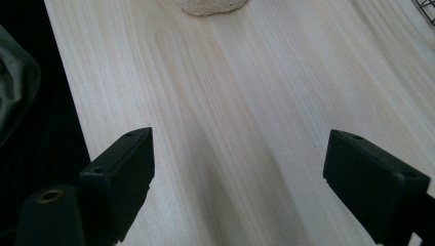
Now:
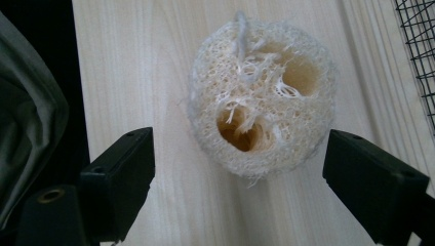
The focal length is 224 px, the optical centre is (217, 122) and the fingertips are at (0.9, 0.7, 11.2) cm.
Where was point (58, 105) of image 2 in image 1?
[29, 62]
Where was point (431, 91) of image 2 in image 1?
out of view
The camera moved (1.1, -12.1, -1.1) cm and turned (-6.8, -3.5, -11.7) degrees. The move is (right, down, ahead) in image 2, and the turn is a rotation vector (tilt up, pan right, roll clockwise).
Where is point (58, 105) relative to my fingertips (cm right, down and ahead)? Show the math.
Same point in image 1: (29, 62)
Lens distortion: small
With the camera's turn undone = (29, 62) rotated by (6.8, 3.5, 11.7) degrees = (61, 0)
Shift in y = 0 - 105 = -105 px
Pixels from centre = 0 - 122 = -122 px
Depth = (focal length · move down - pixels from centre · move ahead) / shift = (224 · (-12.1) - (-122) · (-1.1)) / (-105) = (-2710.4 - 134.2) / (-105) = -2844.6 / (-105) = 27.1 cm
Right of the camera ≈ -19.4 cm
Down from the camera ≈ -2.2 cm
Offset = (right, down, depth) - fingertips = (-19.4, -2.2, 27.1) - (0.9, 0.7, 11.2) = (-20.3, -2.9, 15.9) cm
Between the fingers? no
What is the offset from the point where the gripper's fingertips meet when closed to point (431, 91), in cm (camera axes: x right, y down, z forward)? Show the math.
Same point in image 1: out of view, so can't triangulate
Depth ≈ 15.6 cm
Right of the camera ≈ 15.1 cm
Down from the camera ≈ -2.2 cm
Offset = (right, down, depth) - fingertips = (15.1, -2.2, 15.6) - (0.9, 0.7, 11.2) = (14.2, -2.9, 4.4) cm
Between the fingers? no
